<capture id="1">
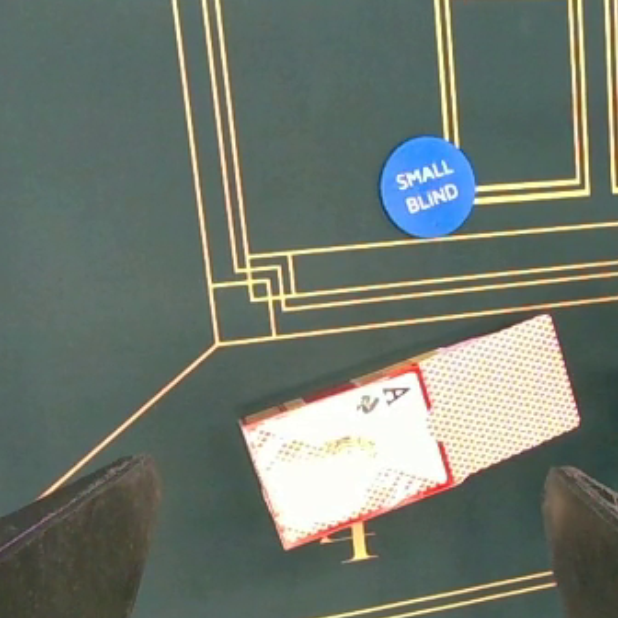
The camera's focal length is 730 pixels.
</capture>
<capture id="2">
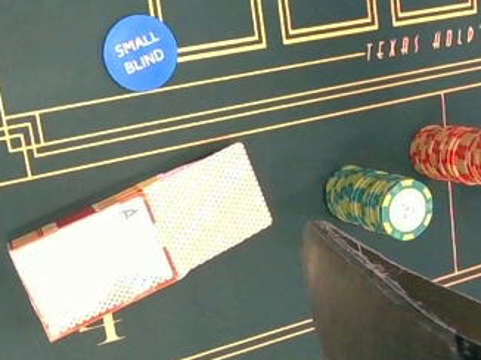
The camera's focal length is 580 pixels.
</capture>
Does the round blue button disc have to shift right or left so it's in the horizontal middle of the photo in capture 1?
Left.

